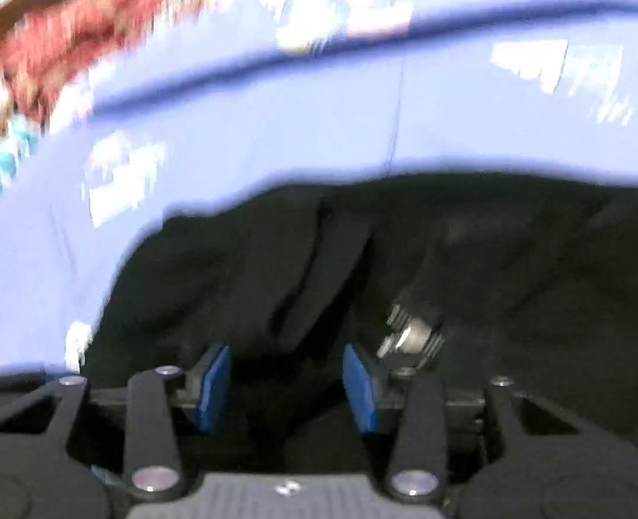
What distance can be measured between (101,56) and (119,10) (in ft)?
0.351

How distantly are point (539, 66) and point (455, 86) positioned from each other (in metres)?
0.083

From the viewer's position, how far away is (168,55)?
59.4 centimetres

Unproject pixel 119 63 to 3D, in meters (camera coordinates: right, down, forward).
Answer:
(-0.347, -0.347, 0.667)

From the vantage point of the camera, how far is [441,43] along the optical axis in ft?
1.372

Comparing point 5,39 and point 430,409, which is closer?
point 430,409

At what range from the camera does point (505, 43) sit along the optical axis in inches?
14.71

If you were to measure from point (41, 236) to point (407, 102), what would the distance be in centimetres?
40.1

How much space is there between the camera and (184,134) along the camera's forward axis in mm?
469

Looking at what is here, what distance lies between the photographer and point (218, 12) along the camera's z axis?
56.8 cm

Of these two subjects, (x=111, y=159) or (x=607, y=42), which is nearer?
(x=607, y=42)

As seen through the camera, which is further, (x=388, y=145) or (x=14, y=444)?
(x=388, y=145)

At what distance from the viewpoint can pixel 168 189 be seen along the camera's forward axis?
386 mm

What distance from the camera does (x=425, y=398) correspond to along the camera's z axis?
8.3 centimetres

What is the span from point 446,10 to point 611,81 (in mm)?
201

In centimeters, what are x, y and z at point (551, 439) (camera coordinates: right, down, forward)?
(4.0, 3.1, 6.4)

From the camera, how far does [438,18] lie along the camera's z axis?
1.346 feet
